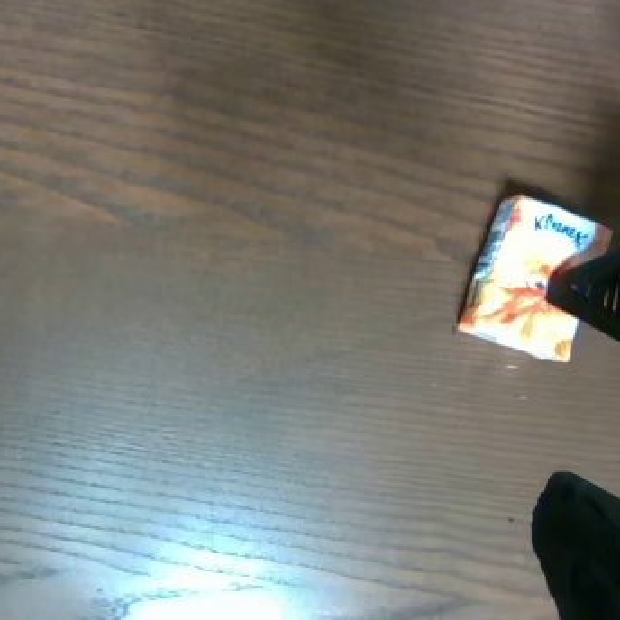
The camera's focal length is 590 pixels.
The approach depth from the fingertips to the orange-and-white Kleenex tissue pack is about 21.5 centimeters.
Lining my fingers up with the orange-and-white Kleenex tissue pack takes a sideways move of 15.0 centimeters right.
